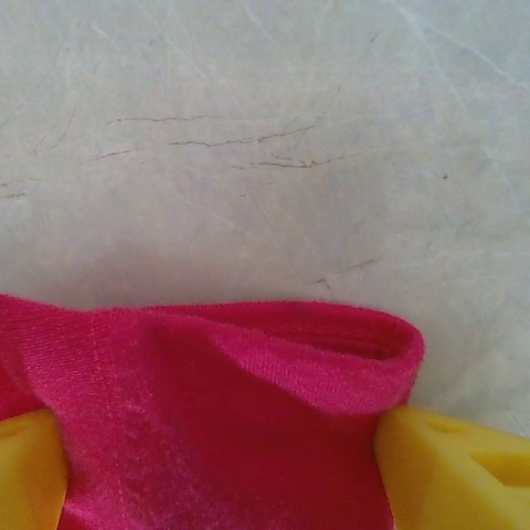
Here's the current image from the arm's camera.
How far off is the shirt at (234, 388) from the fingertips in each gripper direction? (Unit: m)
Right by 0.002 m, then up by 0.015 m, then back by 0.003 m.
